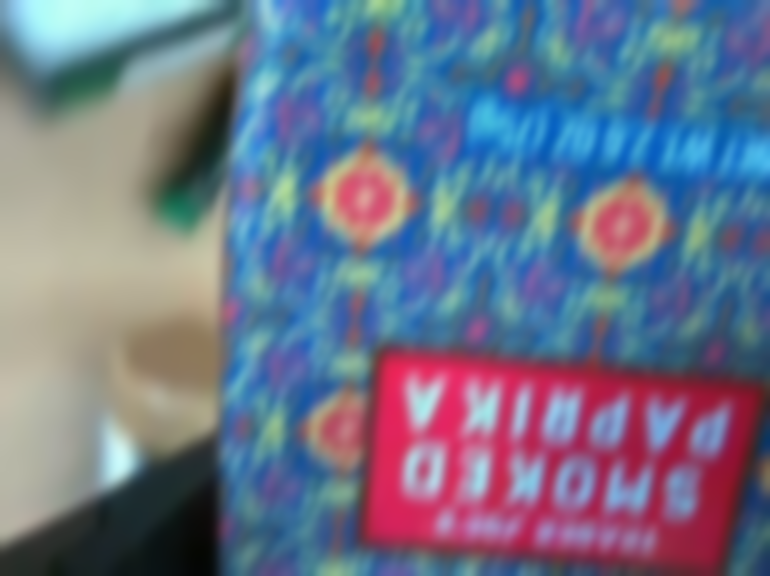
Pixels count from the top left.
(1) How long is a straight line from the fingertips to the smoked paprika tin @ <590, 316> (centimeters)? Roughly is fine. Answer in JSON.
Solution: {"estimate_cm": 5}
